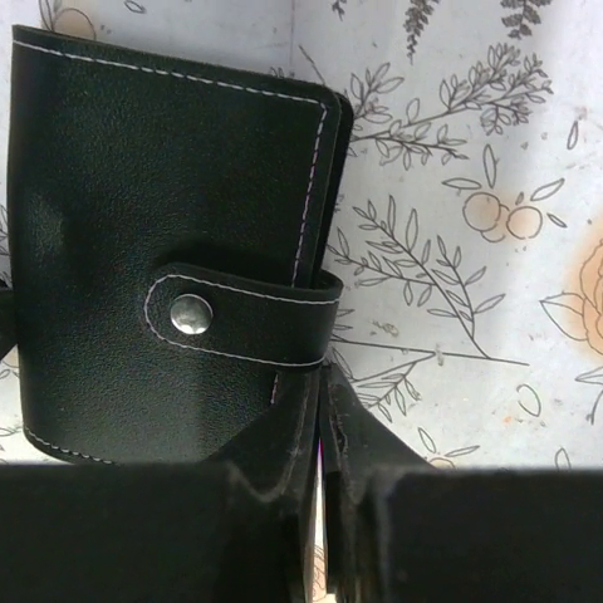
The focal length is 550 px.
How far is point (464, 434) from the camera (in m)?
0.155
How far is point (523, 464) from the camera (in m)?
0.156
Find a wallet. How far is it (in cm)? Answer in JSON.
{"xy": [175, 156], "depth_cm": 11.7}
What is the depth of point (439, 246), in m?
0.136
